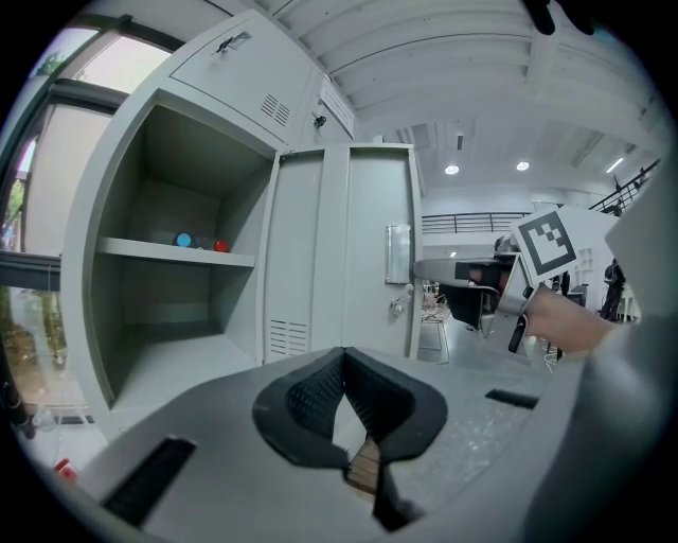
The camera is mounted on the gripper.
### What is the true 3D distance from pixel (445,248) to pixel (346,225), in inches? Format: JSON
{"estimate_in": 243.1}

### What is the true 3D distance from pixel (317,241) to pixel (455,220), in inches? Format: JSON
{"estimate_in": 250.8}

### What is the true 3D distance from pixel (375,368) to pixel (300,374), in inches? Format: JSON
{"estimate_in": 1.5}

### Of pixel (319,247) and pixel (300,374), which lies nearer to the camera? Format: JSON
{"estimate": "pixel (300,374)"}

